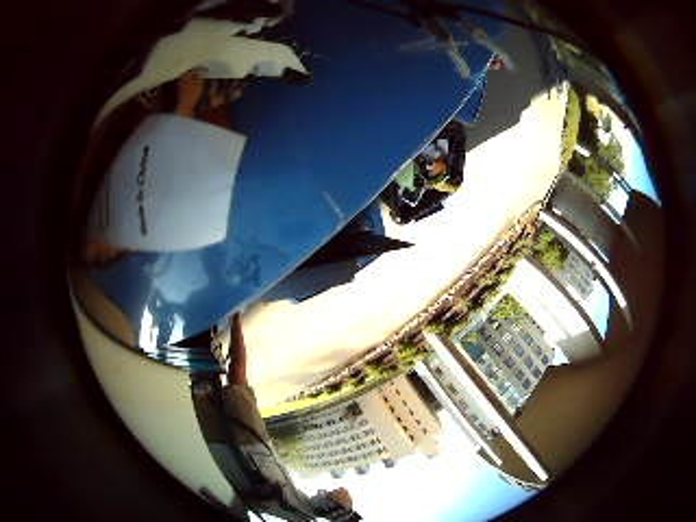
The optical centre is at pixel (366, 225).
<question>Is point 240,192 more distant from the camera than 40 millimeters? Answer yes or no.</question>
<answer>yes</answer>
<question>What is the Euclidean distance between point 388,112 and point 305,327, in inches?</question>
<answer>76.5 inches</answer>
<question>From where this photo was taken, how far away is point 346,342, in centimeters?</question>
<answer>255.5 centimeters</answer>
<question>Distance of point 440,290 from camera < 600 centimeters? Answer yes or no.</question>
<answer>yes</answer>
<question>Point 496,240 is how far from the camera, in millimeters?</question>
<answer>3811 millimeters</answer>
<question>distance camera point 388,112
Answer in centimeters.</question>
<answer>8.3 centimeters</answer>
